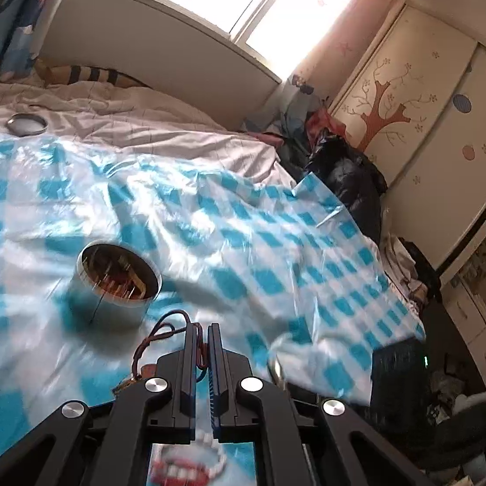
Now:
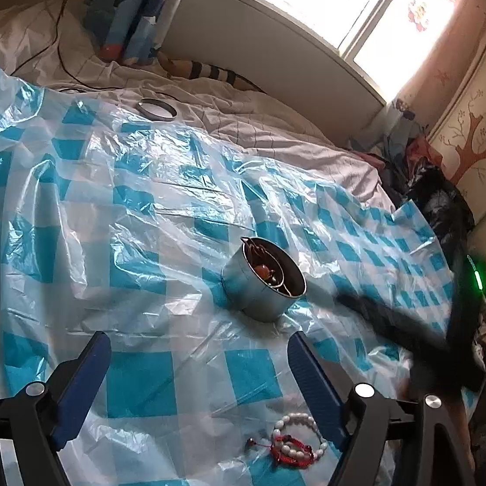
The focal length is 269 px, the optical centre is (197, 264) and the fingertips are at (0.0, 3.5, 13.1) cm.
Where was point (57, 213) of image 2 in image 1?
out of view
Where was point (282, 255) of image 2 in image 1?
[134, 258]
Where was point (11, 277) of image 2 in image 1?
out of view
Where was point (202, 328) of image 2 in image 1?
[51, 357]
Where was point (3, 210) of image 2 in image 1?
out of view
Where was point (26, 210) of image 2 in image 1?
out of view
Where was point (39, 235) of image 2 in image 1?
out of view
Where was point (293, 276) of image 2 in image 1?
[148, 278]
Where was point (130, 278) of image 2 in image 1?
out of view
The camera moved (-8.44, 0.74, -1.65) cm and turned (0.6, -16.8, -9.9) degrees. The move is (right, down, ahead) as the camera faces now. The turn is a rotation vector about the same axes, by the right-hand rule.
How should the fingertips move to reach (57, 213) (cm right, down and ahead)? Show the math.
In image 1: out of view, so can't triangulate
Depth: about 23.7 cm
Right of the camera: about -13.8 cm
Down from the camera: about -5.0 cm
From the fingertips = (right, down, depth) - fingertips = (-13.8, -5.0, 23.7) - (0.0, 3.5, 13.1) = (-13.8, -8.5, 10.6) cm
If I closed now, would that point be between the fingertips? no
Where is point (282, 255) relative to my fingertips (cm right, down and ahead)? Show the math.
In image 1: (134, 258)
Lens distortion: too large to triangulate
Depth: about 34.7 cm
Right of the camera: about 11.5 cm
Down from the camera: about -1.2 cm
From the fingertips = (right, down, depth) - fingertips = (11.5, -1.2, 34.7) - (0.0, 3.5, 13.1) = (11.5, -4.7, 21.6) cm
If I closed now, would that point be between the fingertips? no
